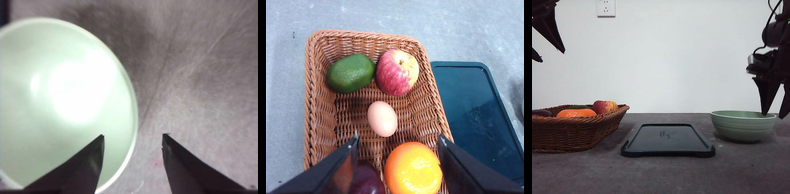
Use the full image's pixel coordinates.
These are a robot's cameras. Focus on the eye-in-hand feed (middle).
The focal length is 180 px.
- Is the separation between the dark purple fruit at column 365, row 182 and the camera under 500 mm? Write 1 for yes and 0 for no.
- 1
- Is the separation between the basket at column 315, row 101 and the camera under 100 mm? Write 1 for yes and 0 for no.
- 0
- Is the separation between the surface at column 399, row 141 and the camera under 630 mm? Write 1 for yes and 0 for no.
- 1
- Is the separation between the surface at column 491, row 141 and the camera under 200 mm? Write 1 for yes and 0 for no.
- 0
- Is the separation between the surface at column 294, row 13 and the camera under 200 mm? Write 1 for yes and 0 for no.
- 0
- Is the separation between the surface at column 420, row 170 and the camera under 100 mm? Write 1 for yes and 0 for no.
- 0
